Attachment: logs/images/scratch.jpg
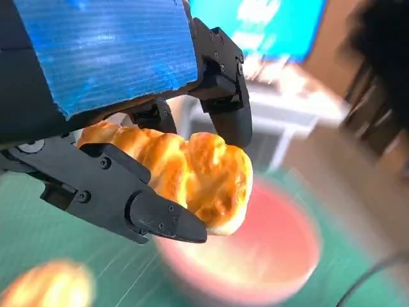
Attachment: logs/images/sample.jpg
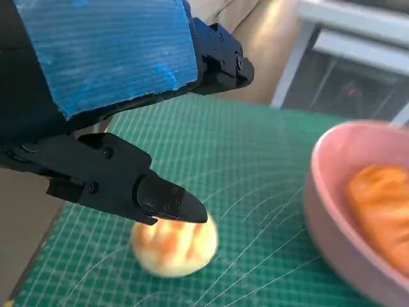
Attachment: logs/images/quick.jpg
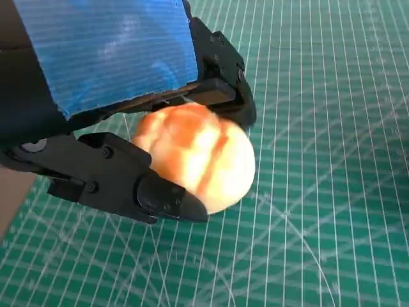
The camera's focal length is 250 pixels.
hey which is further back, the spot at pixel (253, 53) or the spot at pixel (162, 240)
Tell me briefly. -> Farther: the spot at pixel (253, 53)
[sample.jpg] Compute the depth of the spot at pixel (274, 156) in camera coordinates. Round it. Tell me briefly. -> Depth: 1 ft.
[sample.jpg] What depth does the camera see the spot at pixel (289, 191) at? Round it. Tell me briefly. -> Somewhere near 1 ft.
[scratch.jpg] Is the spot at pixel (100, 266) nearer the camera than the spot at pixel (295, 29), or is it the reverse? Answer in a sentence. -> That would be the spot at pixel (100, 266).
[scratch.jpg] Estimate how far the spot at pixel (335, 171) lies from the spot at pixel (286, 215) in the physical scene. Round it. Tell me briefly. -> Estimated: 7 ft.
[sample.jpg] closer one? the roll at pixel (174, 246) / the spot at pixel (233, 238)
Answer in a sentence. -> I'd say the roll at pixel (174, 246).
